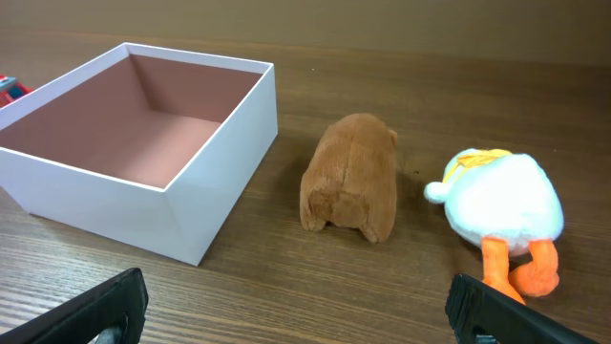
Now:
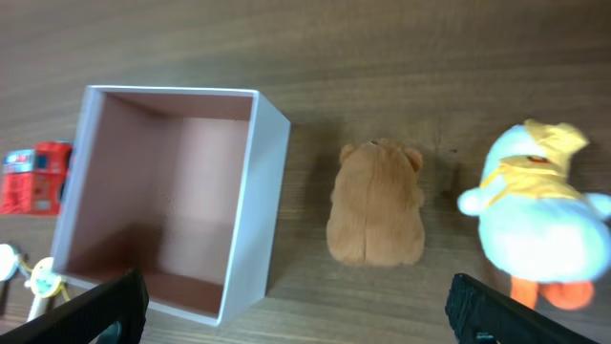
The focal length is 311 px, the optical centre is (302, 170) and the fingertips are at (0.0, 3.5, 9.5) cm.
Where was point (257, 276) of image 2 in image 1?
[206, 220]
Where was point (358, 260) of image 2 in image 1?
[335, 182]
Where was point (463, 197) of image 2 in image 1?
[429, 185]
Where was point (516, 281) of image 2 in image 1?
[486, 246]
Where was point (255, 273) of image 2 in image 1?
[205, 214]
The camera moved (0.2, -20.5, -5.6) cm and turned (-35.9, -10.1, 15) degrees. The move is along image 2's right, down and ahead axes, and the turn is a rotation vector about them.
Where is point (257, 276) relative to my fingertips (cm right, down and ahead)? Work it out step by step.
In image 1: (206, 220)
Lens distortion: small
Without the rotation = (206, 220) rotated by (35.9, 10.1, -15) degrees = (249, 35)
Parallax in y = 35 − 276 = -241 px
Pixels from centre = 35 − 170 = -135 px
Depth = (focal length × move down − pixels from centre × move ahead) ÷ parallax = (311 × (-20.5) − (-135) × (-5.6)) ÷ (-241) = (-6375.5 − 756) ÷ (-241) = -7131.5 ÷ (-241) = 29.6 cm
Right of the camera = (x − centre x) × depth ÷ focal length = (257 − 302) × 29.6 ÷ 311 = -4.3 cm
Down from the camera = (y − centre y) × depth ÷ focal length = (276 − 170) × 29.6 ÷ 311 = 10.1 cm
Offset = (right, down, depth) − fingertips = (-4.3, 10.1, 29.6) − (0.0, 3.5, 9.5) = (-4.3, 6.6, 20.1) cm
Between the fingers? no
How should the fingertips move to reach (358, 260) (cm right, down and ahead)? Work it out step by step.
In image 1: (335, 182)
Lens distortion: small
Without the rotation = (335, 182) rotated by (35.9, 10.1, -15) degrees = (379, -61)
Parallax in y = -61 − 260 = -321 px
Pixels from centre = -61 − 170 = -231 px
Depth = (focal length × move down − pixels from centre × move ahead) ÷ parallax = (311 × (-20.5) − (-231) × (-5.6)) ÷ (-321) = (-6375.5 − 1293.6) ÷ (-321) = -7669.1 ÷ (-321) = 23.9 cm
Right of the camera = (x − centre x) × depth ÷ focal length = (358 − 302) × 23.9 ÷ 311 = 4.3 cm
Down from the camera = (y − centre y) × depth ÷ focal length = (260 − 170) × 23.9 ÷ 311 = 6.9 cm
Offset = (right, down, depth) − fingertips = (4.3, 6.9, 23.9) − (0.0, 3.5, 9.5) = (4.3, 3.4, 14.4) cm
Between the fingers? no
